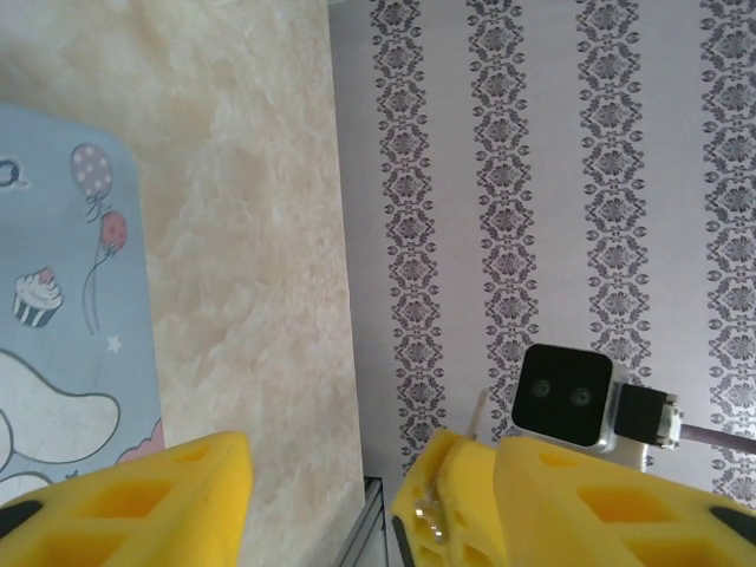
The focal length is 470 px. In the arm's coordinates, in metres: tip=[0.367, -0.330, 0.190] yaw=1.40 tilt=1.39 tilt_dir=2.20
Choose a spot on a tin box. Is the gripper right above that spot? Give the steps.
Tin box: pixel (59, 332)
Spot straight below the gripper: (8, 450)
Error right in the picture ≈ 0.006 m
Error up in the picture ≈ 0.032 m
Picture right, in the arm's axes = (cos(yaw), sin(yaw)) = (cos(1.40), sin(1.40)) = (0.170, 0.985)
Picture up, in the arm's axes = (-sin(yaw), cos(yaw)) = (-0.985, 0.170)
Move = error right × picture right + error up × picture up = 0.006 × (0.170, 0.985) + 0.032 × (-0.985, 0.170) = (-0.030, 0.011) m
Target = tip + move = (0.367, -0.330) + (-0.030, 0.011) = (0.337, -0.319) m
Length of the move = √((-0.030)² + 0.011²) = 0.032 m
Lined up (within 0.02 m)? 0.032 ≥ 0.02, so no
